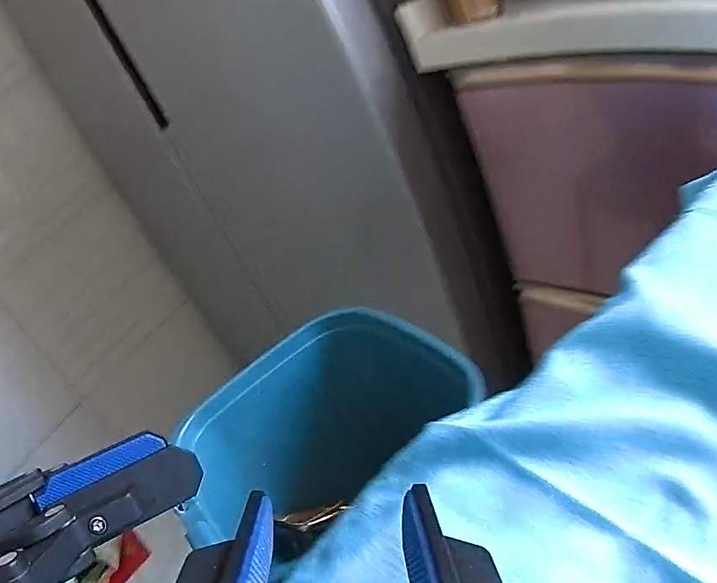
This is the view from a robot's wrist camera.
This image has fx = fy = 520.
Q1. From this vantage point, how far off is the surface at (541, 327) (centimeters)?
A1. around 76.5 cm

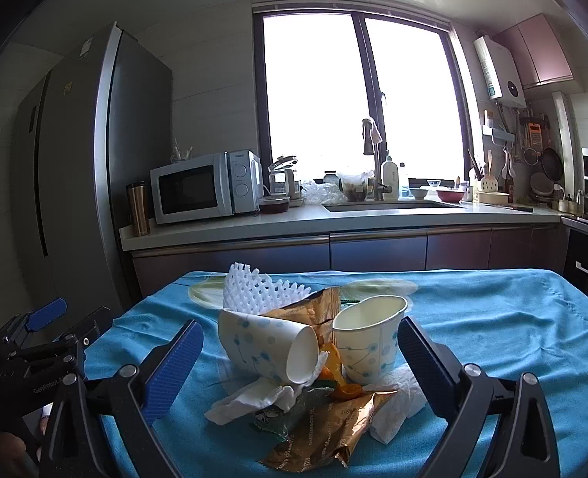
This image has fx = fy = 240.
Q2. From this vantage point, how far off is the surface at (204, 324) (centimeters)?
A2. around 33.9 cm

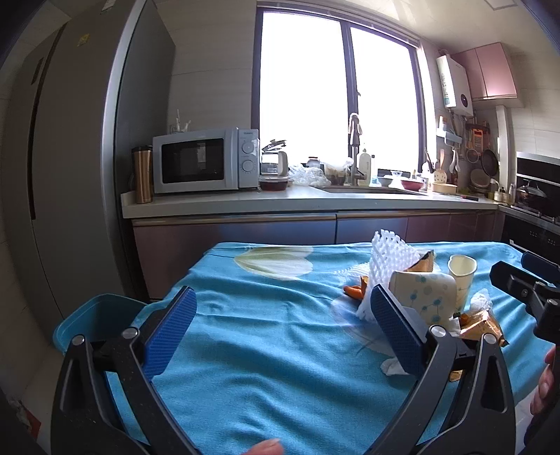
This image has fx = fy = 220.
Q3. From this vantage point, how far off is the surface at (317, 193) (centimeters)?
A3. around 82.9 cm

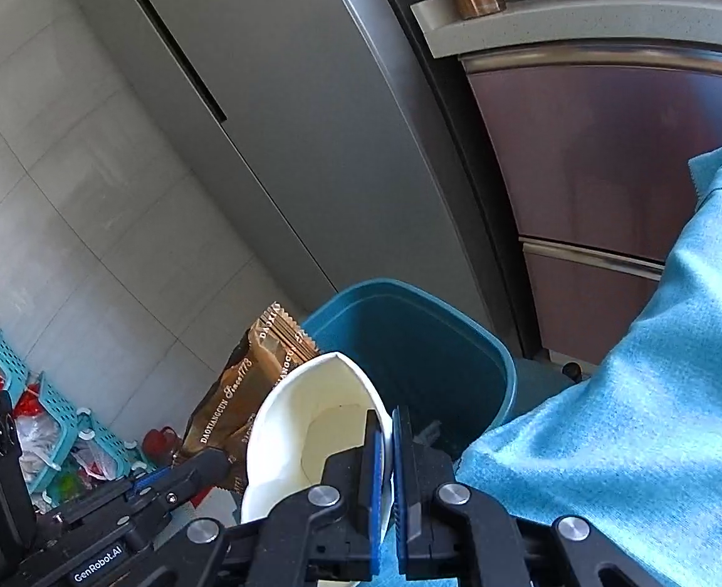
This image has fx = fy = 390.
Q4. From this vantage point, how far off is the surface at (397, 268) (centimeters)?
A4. around 79.9 cm

